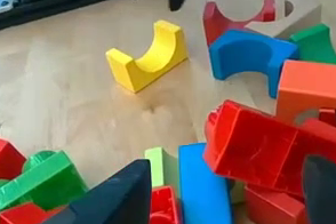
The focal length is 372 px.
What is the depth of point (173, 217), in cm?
17.1
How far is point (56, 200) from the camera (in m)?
0.214
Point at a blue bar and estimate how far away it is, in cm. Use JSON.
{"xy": [203, 216], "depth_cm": 17.7}
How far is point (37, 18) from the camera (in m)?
0.441
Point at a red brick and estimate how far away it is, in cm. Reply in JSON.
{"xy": [272, 145], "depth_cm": 16.7}
